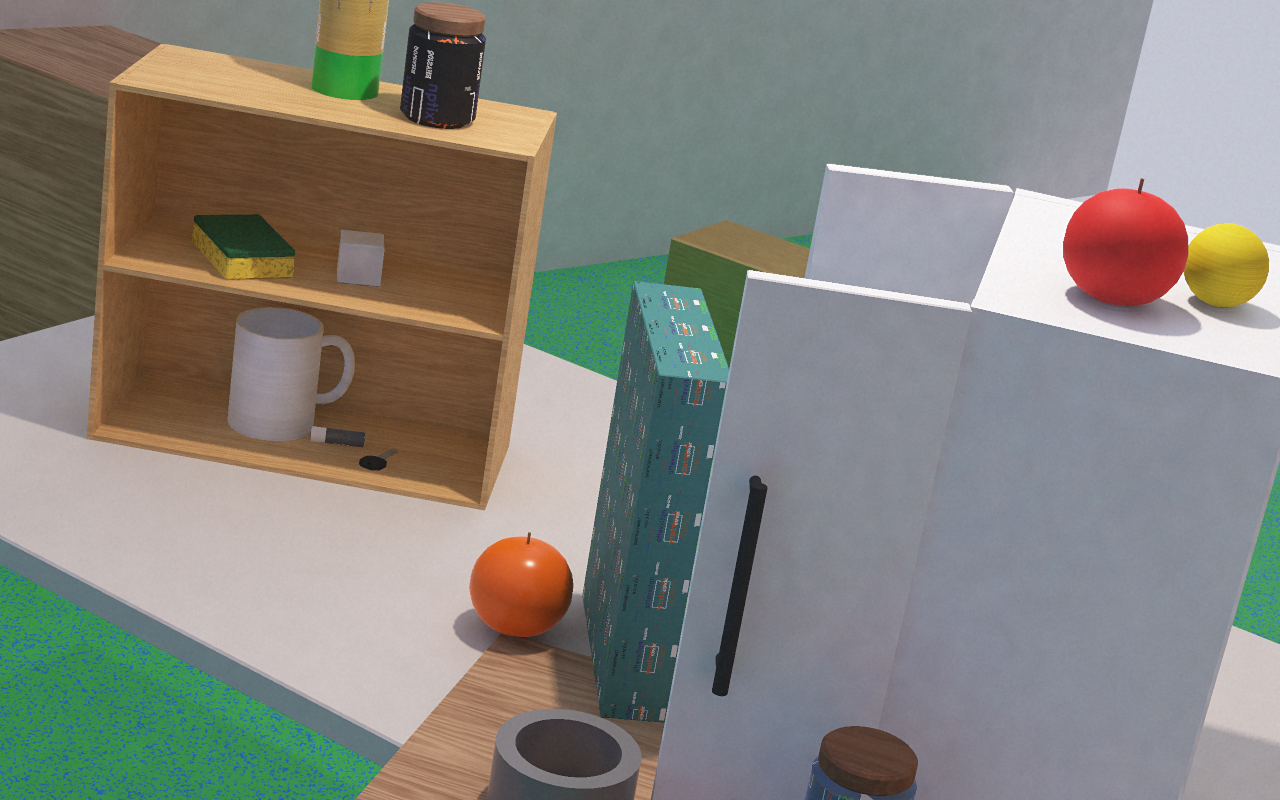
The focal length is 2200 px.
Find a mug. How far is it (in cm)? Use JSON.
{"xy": [280, 373], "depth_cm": 202.7}
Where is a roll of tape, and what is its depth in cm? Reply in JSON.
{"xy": [563, 755], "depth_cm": 159.4}
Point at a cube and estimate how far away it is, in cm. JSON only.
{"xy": [360, 258], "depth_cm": 198.3}
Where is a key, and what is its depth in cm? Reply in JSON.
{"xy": [376, 460], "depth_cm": 203.9}
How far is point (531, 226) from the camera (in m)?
1.96
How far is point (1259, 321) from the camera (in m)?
1.48
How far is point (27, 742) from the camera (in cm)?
313.0
